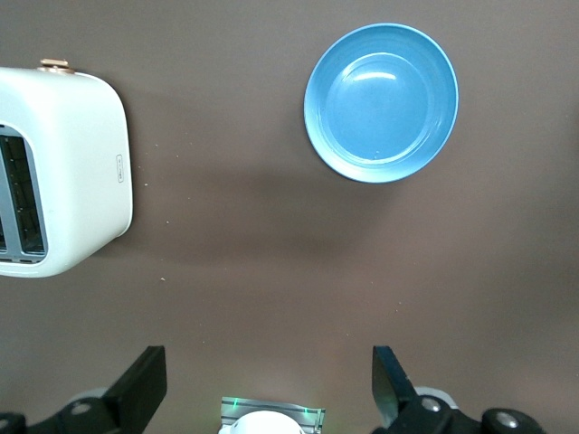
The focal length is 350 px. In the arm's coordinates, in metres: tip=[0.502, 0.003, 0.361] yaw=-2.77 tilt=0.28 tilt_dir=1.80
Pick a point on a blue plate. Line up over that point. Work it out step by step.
Blue plate: pixel (381, 104)
Going straight down, the gripper lands at: (294, 173)
Error right in the picture ~ 0.118 m
Error up in the picture ~ 0.094 m
Picture right, in the arm's axes = (cos(yaw), sin(yaw)) = (cos(-2.77), sin(-2.77)) = (-0.932, -0.363)
Picture up, in the arm's axes = (-sin(yaw), cos(yaw)) = (0.363, -0.932)
Move = error right * picture right + error up * picture up = 0.118 * (-0.932, -0.363) + 0.094 * (0.363, -0.932) = (-0.076, -0.130) m
Goal = tip + move = (0.502, 0.003) + (-0.076, -0.130) = (0.426, -0.127) m
Distance to move = sqrt((-0.076)**2 + (-0.130)**2) = 0.151 m
Lined up to begin with (within 0.02 m)? 0.151 >= 0.02, so no
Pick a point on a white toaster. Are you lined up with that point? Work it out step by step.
White toaster: pixel (65, 167)
Going straight down, the gripper lands at: (294, 173)
Error right in the picture ~ -0.236 m
Error up in the picture ~ 0.044 m
Picture right, in the arm's axes = (cos(yaw), sin(yaw)) = (cos(-2.77), sin(-2.77)) = (-0.932, -0.363)
Picture up, in the arm's axes = (-sin(yaw), cos(yaw)) = (0.363, -0.932)
Move = error right * picture right + error up * picture up = -0.236 * (-0.932, -0.363) + 0.044 * (0.363, -0.932) = (0.236, 0.045) m
Goal = tip + move = (0.502, 0.003) + (0.236, 0.045) = (0.738, 0.048) m
Distance to move = sqrt(0.236**2 + 0.045**2) = 0.240 m
Lined up (within 0.02 m)? 0.240 >= 0.02, so no
